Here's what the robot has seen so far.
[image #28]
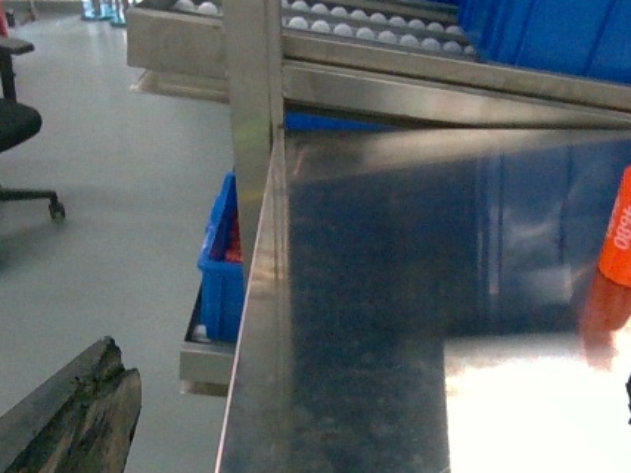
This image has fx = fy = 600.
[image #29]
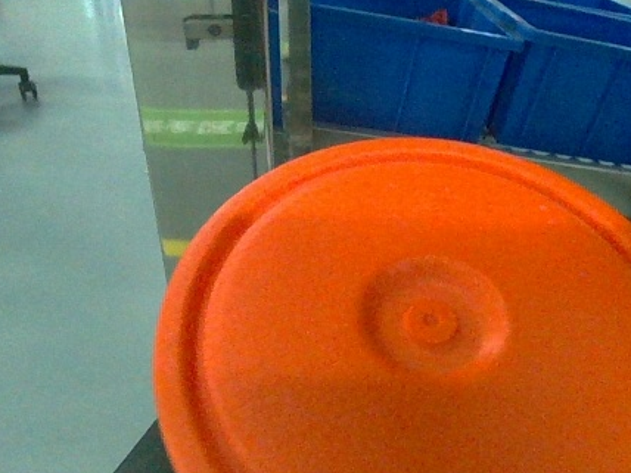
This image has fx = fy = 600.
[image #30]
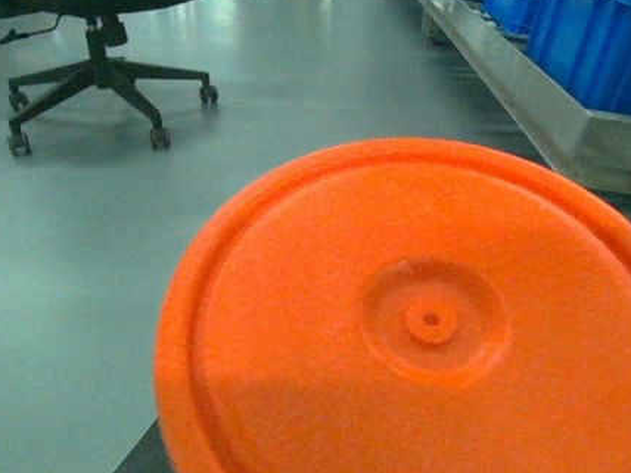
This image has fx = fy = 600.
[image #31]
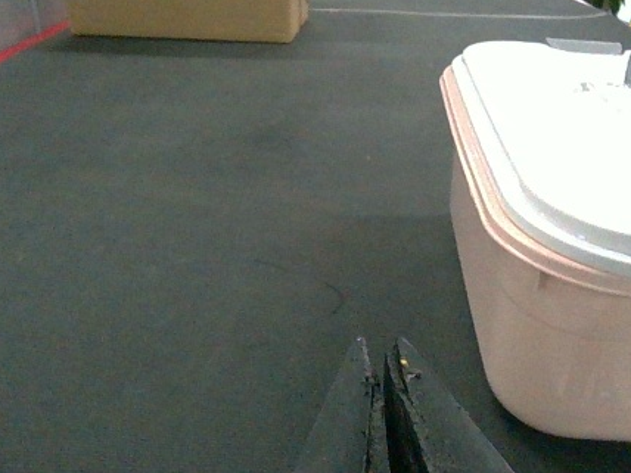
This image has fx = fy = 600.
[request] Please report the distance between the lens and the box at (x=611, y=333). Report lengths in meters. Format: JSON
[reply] {"result_m": 0.277}
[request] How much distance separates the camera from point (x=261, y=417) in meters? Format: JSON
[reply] {"result_m": 0.366}
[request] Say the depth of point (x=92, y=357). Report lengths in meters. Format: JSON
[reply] {"result_m": 0.409}
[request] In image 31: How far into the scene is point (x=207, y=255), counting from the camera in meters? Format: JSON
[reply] {"result_m": 0.518}
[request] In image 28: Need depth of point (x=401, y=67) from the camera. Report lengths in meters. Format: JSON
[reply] {"result_m": 0.741}
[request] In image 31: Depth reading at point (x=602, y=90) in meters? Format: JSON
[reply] {"result_m": 0.409}
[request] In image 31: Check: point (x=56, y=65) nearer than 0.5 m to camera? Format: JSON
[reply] {"result": false}
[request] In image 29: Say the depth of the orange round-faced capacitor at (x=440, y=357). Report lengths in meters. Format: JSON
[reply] {"result_m": 0.069}
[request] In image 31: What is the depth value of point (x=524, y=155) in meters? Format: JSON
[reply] {"result_m": 0.306}
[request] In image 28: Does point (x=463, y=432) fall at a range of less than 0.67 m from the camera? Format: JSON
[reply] {"result": true}
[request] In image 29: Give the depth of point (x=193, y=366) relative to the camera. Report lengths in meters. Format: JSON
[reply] {"result_m": 0.068}
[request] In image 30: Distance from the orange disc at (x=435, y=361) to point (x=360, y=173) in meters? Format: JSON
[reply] {"result_m": 0.023}
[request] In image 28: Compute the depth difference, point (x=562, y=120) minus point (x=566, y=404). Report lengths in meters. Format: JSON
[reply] {"result_m": 0.403}
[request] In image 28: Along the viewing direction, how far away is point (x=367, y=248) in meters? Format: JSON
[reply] {"result_m": 0.492}
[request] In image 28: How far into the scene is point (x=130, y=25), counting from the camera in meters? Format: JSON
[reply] {"result_m": 0.710}
